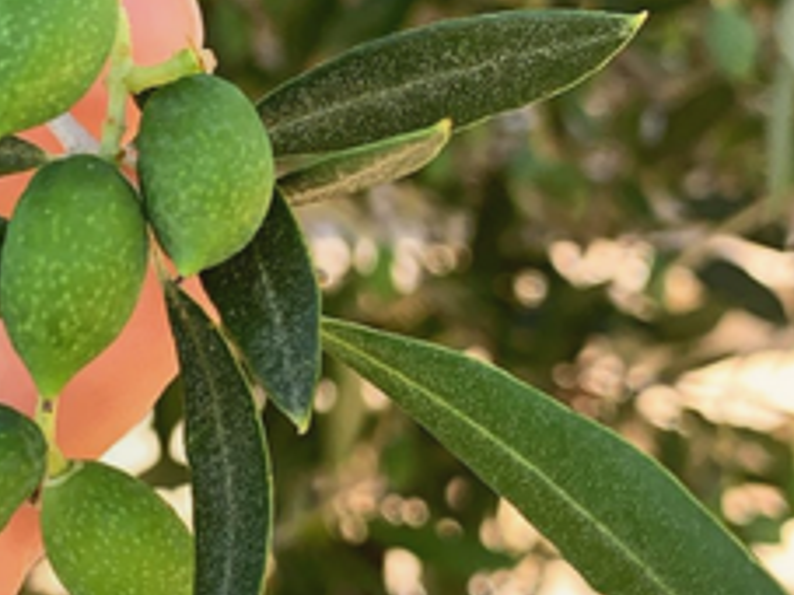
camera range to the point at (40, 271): 0.234 metres.
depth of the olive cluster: 0.235 metres.
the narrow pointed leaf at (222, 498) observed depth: 0.252 metres.
